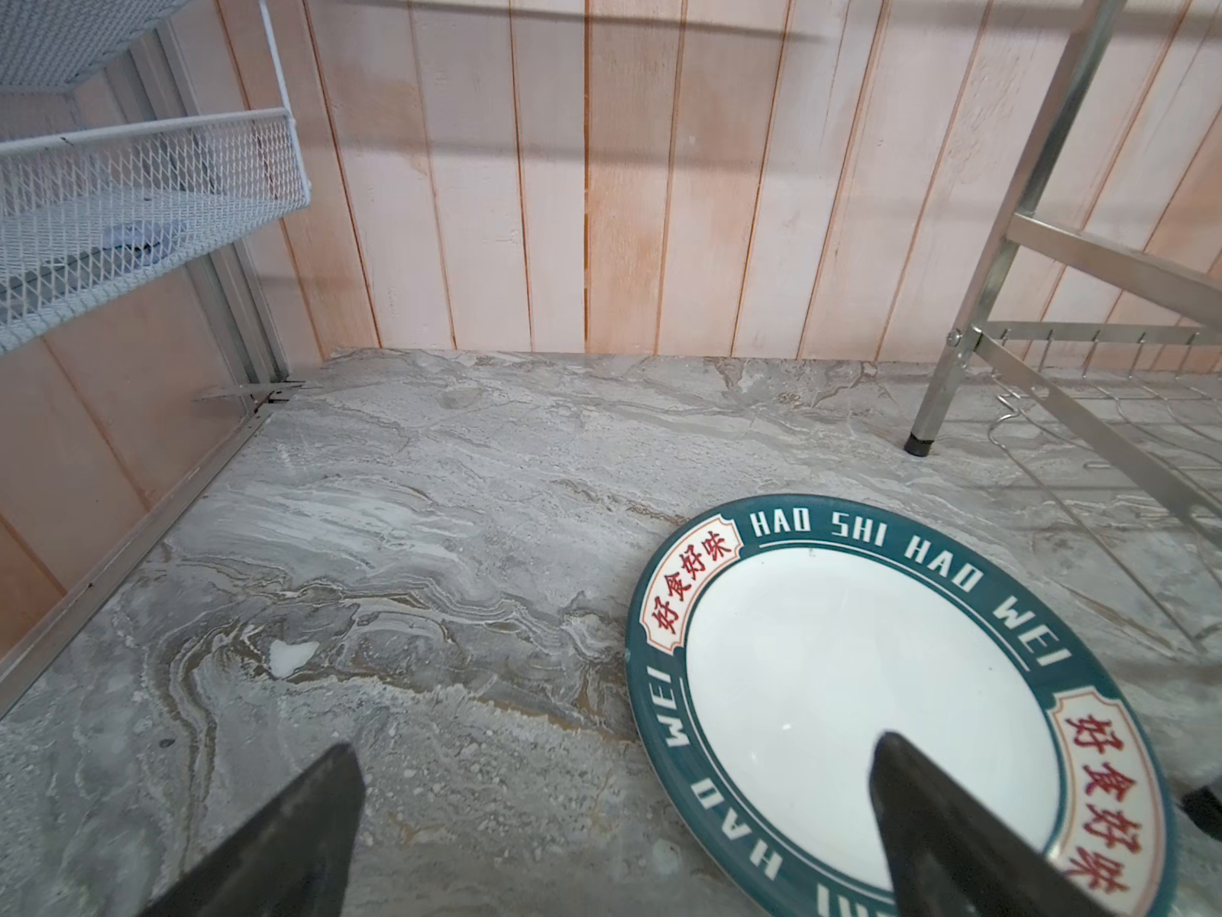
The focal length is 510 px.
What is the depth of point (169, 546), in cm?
27.5
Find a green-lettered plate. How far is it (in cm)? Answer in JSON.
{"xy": [848, 698], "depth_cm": 21.8}
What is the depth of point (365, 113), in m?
0.365
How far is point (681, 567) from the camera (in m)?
0.254
